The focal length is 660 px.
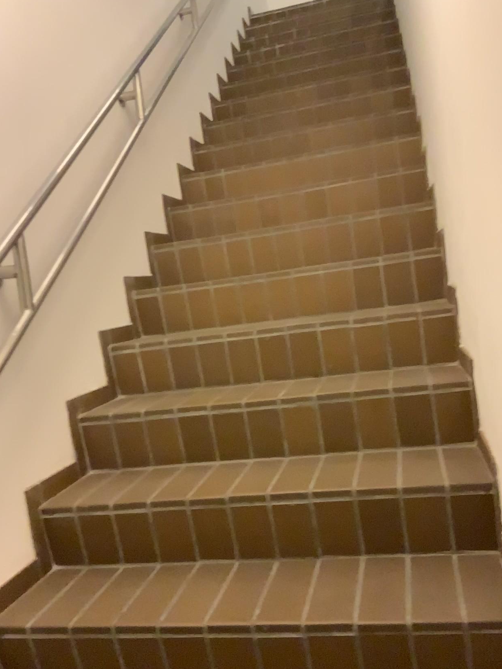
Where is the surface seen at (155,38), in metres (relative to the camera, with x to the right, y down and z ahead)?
(-0.45, -1.41, 3.14)

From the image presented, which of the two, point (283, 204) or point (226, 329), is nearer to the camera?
point (226, 329)

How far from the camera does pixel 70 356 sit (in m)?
2.03

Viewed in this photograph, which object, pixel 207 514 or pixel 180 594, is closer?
pixel 180 594

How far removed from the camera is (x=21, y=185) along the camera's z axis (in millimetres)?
1878

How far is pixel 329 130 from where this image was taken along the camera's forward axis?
11.3 ft

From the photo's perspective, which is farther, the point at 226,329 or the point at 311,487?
the point at 226,329

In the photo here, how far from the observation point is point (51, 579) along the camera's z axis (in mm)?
1679

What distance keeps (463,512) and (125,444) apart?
1.00 metres

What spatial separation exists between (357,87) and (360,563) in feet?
10.0

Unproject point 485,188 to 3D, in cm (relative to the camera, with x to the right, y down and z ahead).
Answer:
(41, -25, 114)

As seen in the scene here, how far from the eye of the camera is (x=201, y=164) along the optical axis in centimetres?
346

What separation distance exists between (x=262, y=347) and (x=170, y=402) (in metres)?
0.36

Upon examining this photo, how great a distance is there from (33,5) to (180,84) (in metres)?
1.44

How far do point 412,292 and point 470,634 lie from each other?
47.9 inches

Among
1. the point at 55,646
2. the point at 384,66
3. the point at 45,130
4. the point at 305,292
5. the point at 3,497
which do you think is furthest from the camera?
the point at 384,66

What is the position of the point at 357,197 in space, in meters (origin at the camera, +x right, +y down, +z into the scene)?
(0.46, -0.59, 2.81)

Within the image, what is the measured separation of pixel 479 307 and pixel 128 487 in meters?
1.04

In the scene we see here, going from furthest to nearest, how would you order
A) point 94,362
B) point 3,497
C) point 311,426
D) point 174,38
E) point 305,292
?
point 174,38
point 305,292
point 94,362
point 311,426
point 3,497

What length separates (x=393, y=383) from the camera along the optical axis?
184 centimetres

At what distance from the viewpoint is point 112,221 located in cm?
246

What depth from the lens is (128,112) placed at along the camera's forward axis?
270 centimetres

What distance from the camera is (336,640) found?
1339 mm
